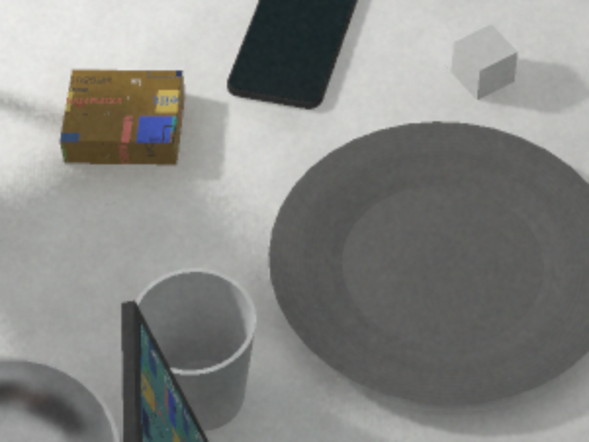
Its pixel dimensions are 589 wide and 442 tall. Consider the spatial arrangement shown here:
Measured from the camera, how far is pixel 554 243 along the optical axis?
110.7cm

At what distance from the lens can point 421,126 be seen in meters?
1.163

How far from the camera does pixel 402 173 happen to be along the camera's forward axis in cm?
114.6

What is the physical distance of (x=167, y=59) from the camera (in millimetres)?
1232

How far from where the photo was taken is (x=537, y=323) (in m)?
1.067

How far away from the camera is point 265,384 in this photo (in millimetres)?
1052

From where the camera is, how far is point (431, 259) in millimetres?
1105

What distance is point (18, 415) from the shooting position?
1.030 meters
